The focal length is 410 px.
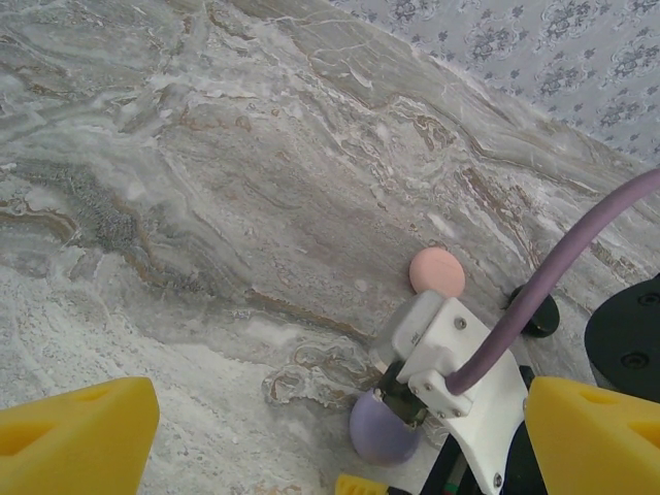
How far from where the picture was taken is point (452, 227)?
38.6 centimetres

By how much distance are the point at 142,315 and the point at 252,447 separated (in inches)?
4.05

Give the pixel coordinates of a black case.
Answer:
(538, 316)

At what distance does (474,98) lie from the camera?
19.70 inches

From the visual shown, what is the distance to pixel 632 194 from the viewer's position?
12.2cm

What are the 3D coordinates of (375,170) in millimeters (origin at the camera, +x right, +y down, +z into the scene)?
(45, -72, 377)

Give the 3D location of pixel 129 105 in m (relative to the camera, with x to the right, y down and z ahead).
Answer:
(-0.150, -0.107, 0.303)

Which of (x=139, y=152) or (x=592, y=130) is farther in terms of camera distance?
(x=592, y=130)

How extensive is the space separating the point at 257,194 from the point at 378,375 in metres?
0.164

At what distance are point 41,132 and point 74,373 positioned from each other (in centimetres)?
16.3

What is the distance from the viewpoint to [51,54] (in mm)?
296

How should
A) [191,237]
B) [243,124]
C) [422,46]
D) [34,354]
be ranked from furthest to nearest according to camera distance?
1. [422,46]
2. [243,124]
3. [191,237]
4. [34,354]

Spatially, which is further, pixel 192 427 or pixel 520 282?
pixel 520 282

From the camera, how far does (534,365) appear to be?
354mm

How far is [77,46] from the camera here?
30.7 centimetres

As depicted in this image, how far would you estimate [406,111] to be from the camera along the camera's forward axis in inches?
17.13

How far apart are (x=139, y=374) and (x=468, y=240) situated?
29.9cm

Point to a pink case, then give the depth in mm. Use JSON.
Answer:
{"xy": [436, 271], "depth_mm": 330}

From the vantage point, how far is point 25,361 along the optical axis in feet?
0.698
